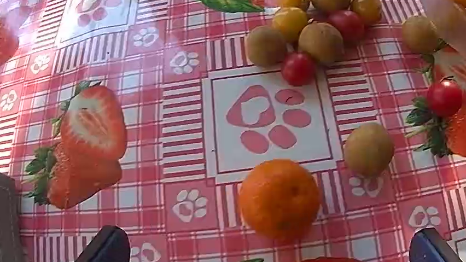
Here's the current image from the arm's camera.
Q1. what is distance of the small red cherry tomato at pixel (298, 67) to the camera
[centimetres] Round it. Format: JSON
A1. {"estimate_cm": 19}

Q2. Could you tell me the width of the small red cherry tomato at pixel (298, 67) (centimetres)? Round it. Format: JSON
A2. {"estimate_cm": 2}

